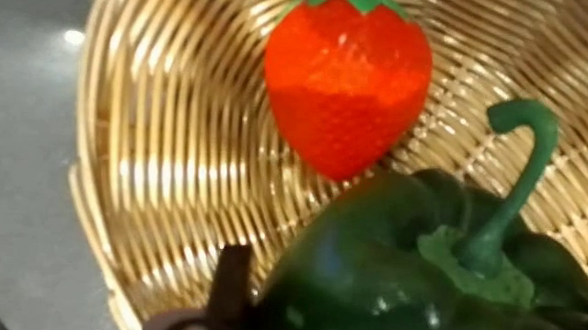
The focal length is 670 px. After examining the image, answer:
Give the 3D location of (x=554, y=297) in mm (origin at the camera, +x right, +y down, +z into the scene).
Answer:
(59, 30, 151)

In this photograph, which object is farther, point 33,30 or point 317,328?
point 33,30

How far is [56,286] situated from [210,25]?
11.5 centimetres

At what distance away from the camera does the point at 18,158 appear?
0.776ft

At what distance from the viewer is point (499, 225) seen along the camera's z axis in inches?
5.90

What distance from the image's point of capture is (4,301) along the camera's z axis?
246 mm

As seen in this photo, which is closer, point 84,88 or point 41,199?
point 84,88

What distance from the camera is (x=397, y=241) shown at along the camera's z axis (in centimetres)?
14.6

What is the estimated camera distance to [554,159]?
0.199m

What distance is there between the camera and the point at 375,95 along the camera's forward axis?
0.580 ft

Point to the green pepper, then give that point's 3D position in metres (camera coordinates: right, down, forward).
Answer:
(419, 323), at (0.025, 0.032, 0.133)

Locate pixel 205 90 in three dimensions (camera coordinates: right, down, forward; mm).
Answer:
(-25, -21, 198)

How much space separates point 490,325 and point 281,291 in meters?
0.045

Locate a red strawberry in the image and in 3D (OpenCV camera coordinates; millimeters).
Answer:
(348, 79), at (14, -22, 175)

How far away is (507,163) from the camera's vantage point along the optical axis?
0.664 ft

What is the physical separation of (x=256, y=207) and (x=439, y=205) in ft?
0.252

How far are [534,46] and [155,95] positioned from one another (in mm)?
104

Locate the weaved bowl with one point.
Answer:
(161,113)

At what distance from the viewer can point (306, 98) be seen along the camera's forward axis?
0.179 m

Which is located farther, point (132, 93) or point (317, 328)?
point (132, 93)
